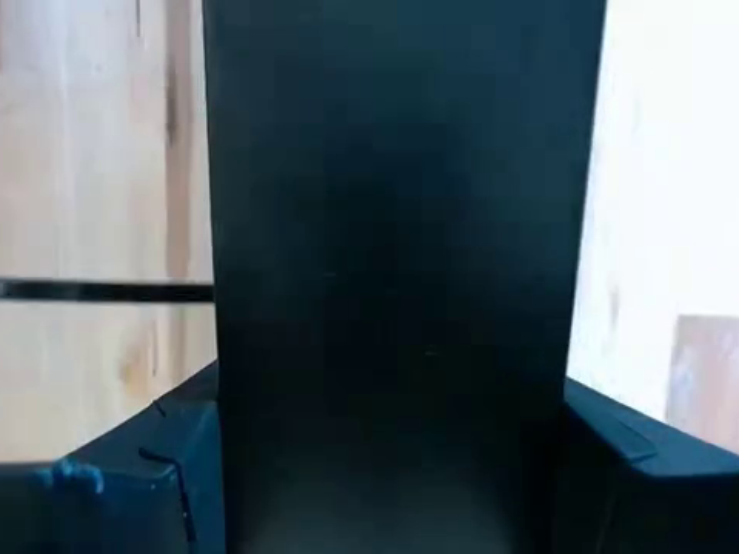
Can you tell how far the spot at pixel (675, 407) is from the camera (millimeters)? It's about 174 mm away.
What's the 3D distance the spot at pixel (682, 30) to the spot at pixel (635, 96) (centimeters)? Best guess: 2.2 cm.
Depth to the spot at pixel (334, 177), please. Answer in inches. It's 2.5 in away.
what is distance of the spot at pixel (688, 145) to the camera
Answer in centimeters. The spot at pixel (688, 145) sits about 16.3 cm away.
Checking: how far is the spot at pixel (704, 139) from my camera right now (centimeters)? I'd estimate 16.2 cm.
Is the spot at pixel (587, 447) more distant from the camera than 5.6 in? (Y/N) N
